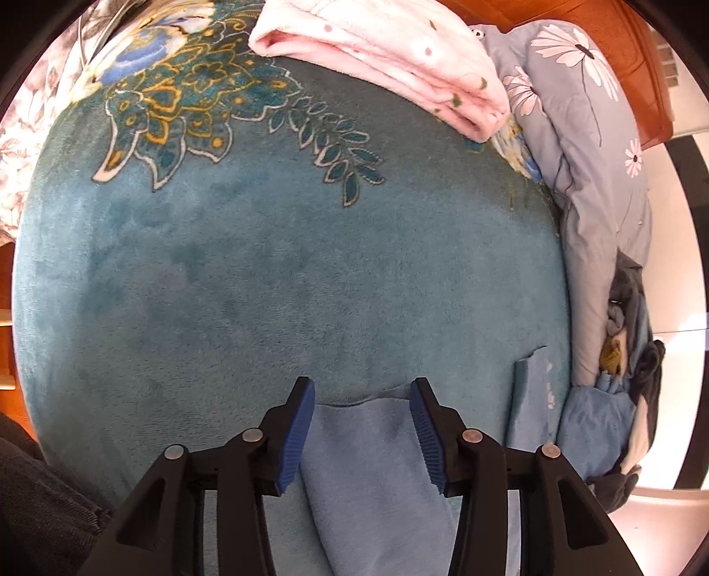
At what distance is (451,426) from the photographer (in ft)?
0.270

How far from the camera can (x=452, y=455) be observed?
70 mm

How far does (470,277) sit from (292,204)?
0.151 m

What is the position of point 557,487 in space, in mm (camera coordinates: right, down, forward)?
(54, 49, 46)

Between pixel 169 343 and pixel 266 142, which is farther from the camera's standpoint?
pixel 266 142

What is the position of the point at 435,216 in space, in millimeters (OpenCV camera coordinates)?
(60, -72, 199)

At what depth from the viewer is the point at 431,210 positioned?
19.7 centimetres

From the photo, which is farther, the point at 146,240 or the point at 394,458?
the point at 394,458

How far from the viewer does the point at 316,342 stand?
0.472 feet

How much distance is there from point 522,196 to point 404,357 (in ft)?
0.913

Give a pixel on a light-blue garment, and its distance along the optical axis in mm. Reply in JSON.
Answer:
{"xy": [368, 478], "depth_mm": 151}

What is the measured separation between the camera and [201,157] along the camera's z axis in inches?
4.58

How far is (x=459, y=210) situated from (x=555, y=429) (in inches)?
13.47

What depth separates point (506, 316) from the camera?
23.5 centimetres

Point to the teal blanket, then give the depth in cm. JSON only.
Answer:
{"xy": [274, 275], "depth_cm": 13.6}

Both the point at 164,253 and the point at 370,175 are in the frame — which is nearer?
the point at 164,253

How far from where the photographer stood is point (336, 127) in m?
0.162

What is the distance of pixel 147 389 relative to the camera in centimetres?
9.8

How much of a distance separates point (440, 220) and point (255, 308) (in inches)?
6.03
